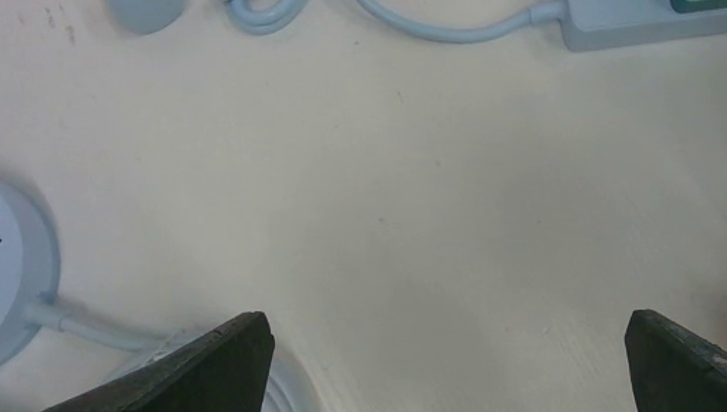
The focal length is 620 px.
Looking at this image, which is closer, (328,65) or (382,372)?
(382,372)

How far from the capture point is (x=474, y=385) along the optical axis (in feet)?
1.006

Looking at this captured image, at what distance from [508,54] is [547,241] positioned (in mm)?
109

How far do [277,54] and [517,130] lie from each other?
5.49 inches

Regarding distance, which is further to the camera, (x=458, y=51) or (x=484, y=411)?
(x=458, y=51)

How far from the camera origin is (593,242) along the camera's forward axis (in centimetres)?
31.7

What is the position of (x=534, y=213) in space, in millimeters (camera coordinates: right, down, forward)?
(91, 4, 324)

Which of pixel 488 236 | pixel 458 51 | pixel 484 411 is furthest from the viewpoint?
pixel 458 51

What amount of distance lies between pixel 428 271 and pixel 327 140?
90mm

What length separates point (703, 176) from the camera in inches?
12.57

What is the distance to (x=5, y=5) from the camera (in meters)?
0.383

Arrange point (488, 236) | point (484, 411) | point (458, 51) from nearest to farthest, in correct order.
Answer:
point (484, 411)
point (488, 236)
point (458, 51)

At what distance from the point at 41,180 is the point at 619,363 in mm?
318

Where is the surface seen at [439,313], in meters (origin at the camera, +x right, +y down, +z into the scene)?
(0.040, 0.055, 0.317)

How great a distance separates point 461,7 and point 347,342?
0.644 feet

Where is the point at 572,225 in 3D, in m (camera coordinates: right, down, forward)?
(0.111, 0.010, 0.321)

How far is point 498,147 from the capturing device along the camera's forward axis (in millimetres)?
335

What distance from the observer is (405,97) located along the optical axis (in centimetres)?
34.7

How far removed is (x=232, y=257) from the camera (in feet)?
1.101

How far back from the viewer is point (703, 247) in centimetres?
31.0

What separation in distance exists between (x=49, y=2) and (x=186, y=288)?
7.17 inches

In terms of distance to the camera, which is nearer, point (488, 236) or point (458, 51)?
point (488, 236)

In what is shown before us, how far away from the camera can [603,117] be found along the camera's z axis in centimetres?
33.3
